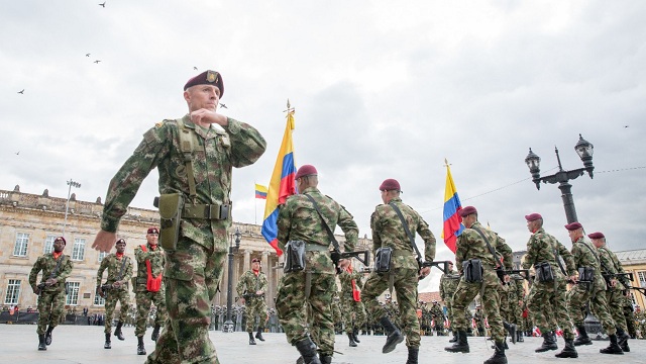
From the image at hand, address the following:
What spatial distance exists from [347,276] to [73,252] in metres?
35.1

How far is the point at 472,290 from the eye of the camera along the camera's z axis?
6.71m

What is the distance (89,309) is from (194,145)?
41659 millimetres

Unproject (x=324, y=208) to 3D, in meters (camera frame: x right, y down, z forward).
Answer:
(0.02, 0.35, 5.49)

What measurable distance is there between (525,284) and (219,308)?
148 feet

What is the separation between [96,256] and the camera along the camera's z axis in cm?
4028

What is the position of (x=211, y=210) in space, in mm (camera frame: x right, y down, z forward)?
(-765, 197, 2914)

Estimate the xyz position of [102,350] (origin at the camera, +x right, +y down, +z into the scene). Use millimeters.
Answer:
(-3920, 2987, 7547)

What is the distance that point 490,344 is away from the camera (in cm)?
1027

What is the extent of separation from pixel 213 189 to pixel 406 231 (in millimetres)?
3774

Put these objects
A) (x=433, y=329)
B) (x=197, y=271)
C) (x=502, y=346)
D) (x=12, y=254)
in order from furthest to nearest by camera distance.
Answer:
(x=12, y=254) → (x=433, y=329) → (x=502, y=346) → (x=197, y=271)

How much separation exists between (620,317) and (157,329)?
954 cm

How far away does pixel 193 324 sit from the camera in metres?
2.59

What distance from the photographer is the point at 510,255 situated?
7.65 metres

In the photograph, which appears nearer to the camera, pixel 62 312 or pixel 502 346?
pixel 502 346

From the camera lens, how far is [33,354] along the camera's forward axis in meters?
6.45

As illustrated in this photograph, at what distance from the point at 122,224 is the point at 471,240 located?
40.0m

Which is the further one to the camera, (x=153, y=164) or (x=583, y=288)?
(x=583, y=288)

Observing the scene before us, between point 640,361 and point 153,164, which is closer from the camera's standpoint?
point 153,164

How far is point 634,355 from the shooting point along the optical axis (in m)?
7.21

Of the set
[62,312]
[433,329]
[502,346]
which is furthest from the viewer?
[433,329]

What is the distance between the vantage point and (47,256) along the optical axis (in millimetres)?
8680

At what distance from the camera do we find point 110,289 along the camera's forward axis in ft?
31.8
